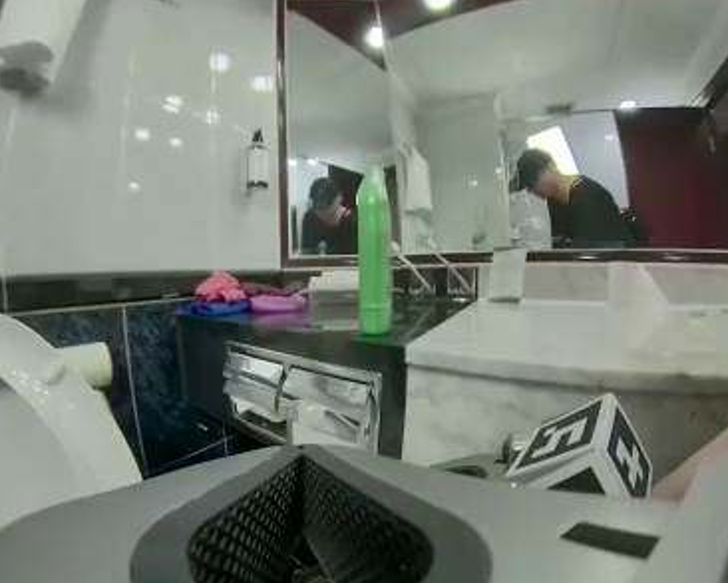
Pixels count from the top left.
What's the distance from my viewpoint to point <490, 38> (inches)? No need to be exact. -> 42 inches
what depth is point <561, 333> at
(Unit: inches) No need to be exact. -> 15 inches
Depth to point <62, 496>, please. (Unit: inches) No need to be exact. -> 8 inches
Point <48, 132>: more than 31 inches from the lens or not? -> No
